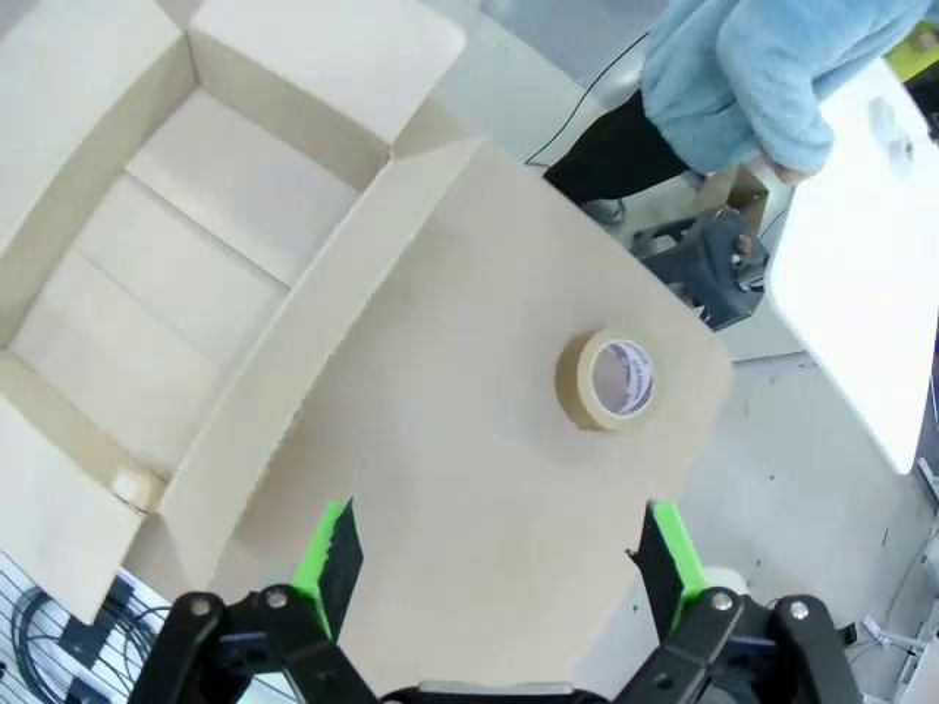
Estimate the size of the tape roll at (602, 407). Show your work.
Real span ≈ 10.3 cm
Opposite edges: (607, 329), (607, 430)
Span in pixels = 430 - 329 = 101 px
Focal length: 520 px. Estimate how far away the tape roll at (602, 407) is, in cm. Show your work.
Depth = focal length * real span / span in pixels = 520 * 10.3 / 101 = 53.0 cm
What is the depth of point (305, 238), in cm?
48.7
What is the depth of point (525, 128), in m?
1.604
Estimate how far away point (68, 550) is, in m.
0.308
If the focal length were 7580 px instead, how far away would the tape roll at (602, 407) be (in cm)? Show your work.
Depth = focal length * real span / span in pixels = 7580 * 10.3 / 101 = 773.0 cm
